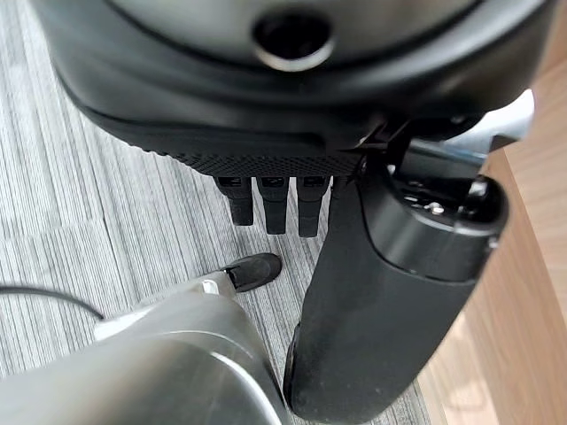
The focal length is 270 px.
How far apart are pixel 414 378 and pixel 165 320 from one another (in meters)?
0.12

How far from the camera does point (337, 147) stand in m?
0.06

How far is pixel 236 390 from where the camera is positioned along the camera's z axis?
11.2 centimetres

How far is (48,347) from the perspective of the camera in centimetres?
47.8

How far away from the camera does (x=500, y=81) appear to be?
4.9cm

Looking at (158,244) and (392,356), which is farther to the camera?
(158,244)

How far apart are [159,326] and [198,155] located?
9.1 centimetres

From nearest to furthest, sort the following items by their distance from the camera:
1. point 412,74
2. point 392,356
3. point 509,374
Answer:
point 412,74 < point 392,356 < point 509,374

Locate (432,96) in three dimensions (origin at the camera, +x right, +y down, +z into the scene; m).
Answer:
(0.025, -0.023, 0.049)

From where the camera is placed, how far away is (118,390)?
64 millimetres

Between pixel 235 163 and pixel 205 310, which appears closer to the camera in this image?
pixel 235 163

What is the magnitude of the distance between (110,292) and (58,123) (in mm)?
353

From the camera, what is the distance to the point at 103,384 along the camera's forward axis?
0.07 m

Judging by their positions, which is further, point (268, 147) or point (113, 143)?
point (113, 143)

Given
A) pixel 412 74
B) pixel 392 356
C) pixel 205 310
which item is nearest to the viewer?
pixel 412 74

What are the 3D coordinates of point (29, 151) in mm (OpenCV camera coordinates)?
(-521, -140, 516)

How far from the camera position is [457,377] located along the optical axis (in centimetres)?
50.4

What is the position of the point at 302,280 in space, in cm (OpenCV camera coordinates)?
(1.1, 12.1, 56.9)

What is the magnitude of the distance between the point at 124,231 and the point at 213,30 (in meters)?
0.58

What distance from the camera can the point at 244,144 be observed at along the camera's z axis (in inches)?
2.38

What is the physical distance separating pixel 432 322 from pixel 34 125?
751mm

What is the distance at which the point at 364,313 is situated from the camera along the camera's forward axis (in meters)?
0.06

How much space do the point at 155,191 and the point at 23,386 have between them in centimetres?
52.0
